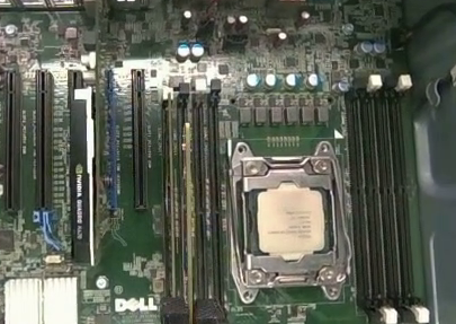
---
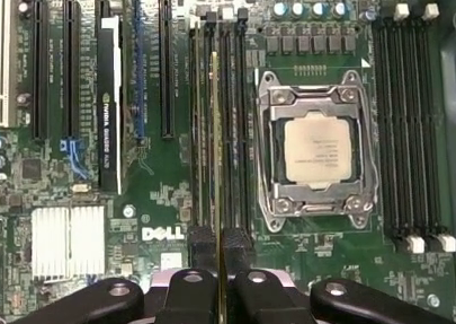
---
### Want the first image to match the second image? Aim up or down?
down

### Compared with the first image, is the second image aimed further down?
yes

